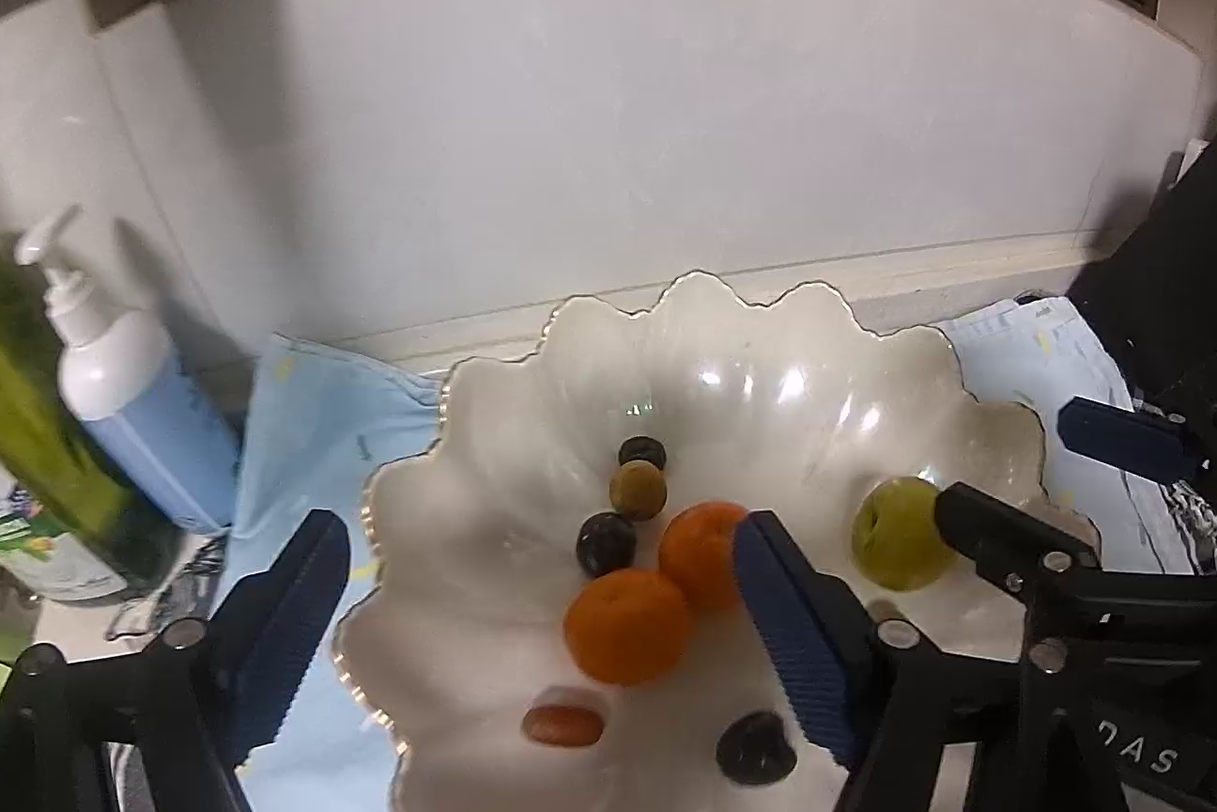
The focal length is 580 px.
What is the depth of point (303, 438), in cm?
27.7
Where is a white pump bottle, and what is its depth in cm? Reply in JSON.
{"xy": [126, 382], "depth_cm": 19.9}
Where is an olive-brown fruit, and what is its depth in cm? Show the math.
Pixel: (638, 487)
Opposite edges: (612, 476), (664, 502)
Size in the image = √((664 - 612)² + (502 - 476)²) = 58 px
Real size ≈ 2.6 cm
Depth = focal length × real size / size in the image = 580 × 2.6 / 58 = 26.0 cm
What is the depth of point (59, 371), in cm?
19.6
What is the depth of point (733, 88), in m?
0.22
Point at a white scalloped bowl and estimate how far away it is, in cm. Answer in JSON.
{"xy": [746, 372], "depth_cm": 26.9}
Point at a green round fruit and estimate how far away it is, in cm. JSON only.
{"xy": [898, 546], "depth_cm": 18.6}
